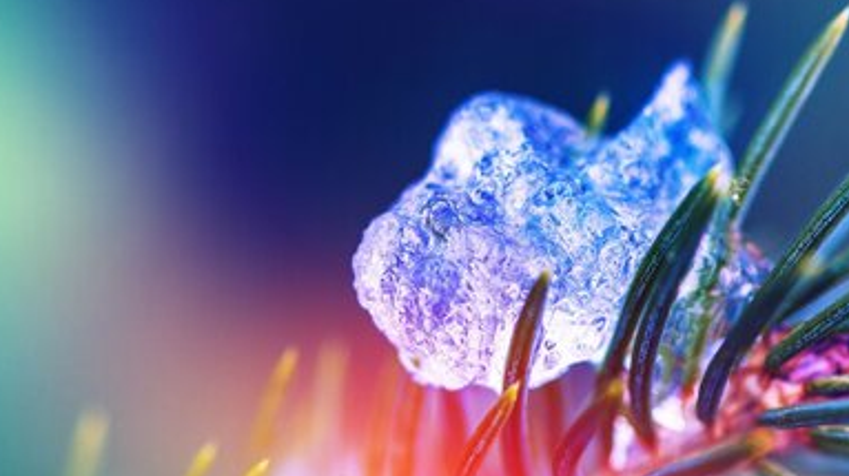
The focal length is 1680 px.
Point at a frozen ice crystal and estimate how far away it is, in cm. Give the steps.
Position in the image: (528, 229)
Edges: (382, 330), (706, 114)
Span in pixels = sqrt((706 - 382)^2 + (330 - 114)^2) = 389 px
Physical span ≈ 1.5 cm
Distance = focal length * physical span / span in pixels = 1680 * 1.5 / 389 = 6.5 cm
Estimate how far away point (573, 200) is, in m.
0.064
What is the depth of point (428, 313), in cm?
6.3
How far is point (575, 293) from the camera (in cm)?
6.5
